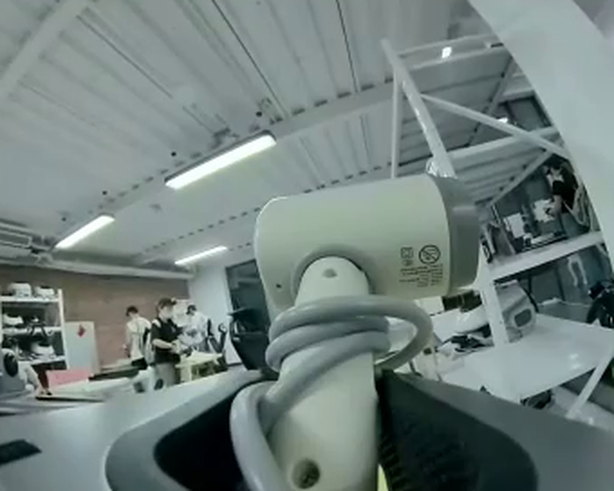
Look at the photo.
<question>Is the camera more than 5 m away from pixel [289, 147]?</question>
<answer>No</answer>
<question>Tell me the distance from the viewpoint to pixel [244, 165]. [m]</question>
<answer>3.29 m</answer>
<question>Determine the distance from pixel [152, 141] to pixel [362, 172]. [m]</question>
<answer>3.06 m</answer>
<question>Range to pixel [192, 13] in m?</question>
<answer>1.34 m</answer>
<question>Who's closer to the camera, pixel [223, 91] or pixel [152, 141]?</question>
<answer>Pixel [223, 91]</answer>
